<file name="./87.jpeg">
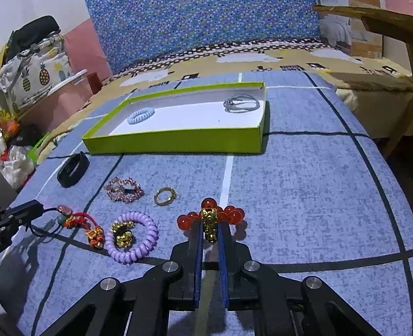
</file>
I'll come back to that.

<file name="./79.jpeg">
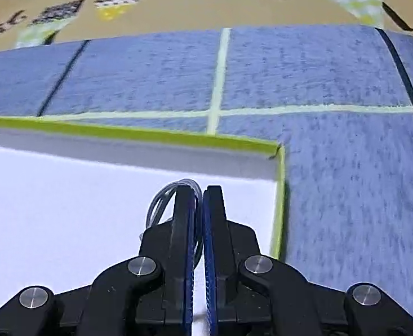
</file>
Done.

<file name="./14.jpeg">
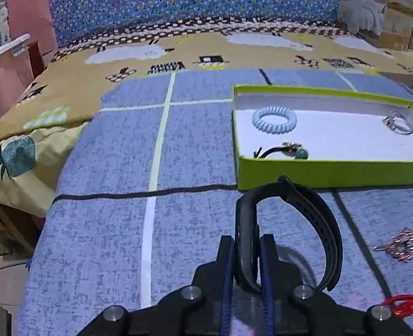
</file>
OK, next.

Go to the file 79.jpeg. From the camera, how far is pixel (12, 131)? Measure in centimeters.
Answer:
Roughly 24.0 centimetres
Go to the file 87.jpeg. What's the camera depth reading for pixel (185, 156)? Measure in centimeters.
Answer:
Roughly 23.8 centimetres
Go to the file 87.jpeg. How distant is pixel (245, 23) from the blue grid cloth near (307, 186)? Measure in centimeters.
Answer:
Roughly 142.9 centimetres
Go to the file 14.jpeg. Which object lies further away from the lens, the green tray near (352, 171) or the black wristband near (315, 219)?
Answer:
The green tray
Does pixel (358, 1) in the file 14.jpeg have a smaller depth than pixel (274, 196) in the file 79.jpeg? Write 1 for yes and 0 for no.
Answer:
0
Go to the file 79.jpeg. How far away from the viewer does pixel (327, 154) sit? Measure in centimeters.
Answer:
Roughly 21.3 centimetres
